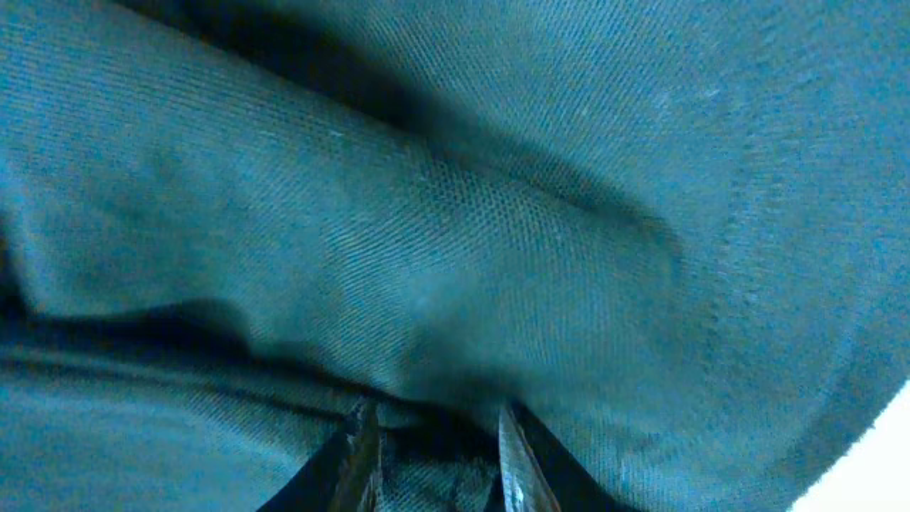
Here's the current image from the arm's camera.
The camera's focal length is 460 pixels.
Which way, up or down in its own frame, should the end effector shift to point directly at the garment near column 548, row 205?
up
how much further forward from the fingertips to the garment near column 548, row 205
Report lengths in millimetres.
6
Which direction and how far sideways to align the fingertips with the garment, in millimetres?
17 right
